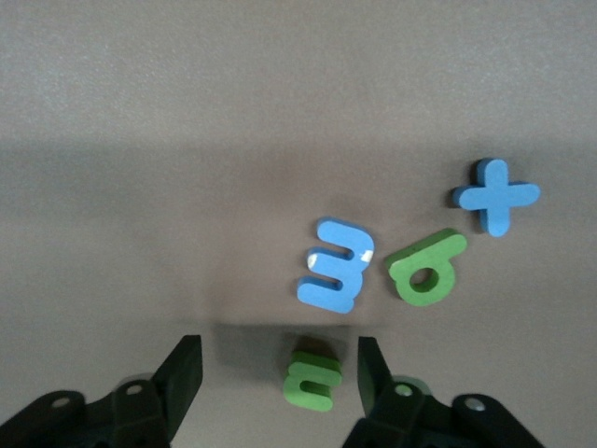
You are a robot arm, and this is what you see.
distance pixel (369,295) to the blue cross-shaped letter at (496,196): 0.06 m
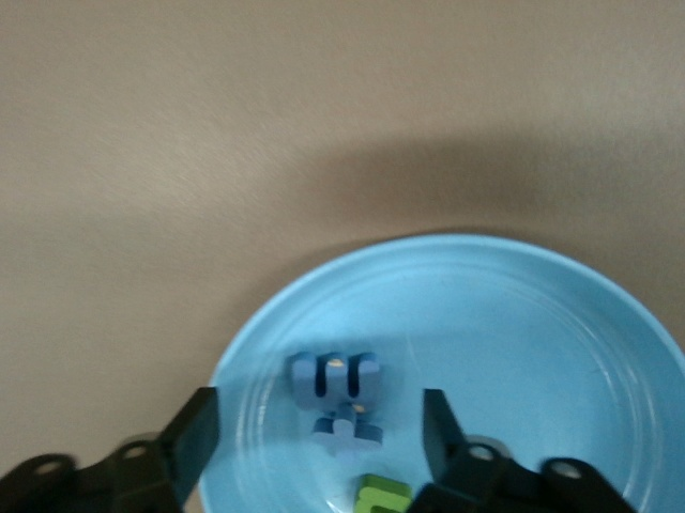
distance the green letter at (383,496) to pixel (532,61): 0.19 m
